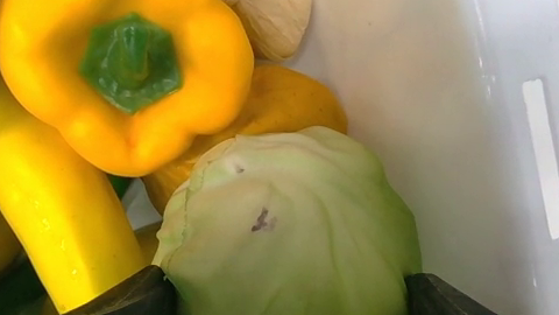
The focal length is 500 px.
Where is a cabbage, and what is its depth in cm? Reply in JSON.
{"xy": [285, 254], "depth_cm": 12.5}
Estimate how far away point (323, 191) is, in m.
0.132
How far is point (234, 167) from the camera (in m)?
0.138
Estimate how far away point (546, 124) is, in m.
0.111
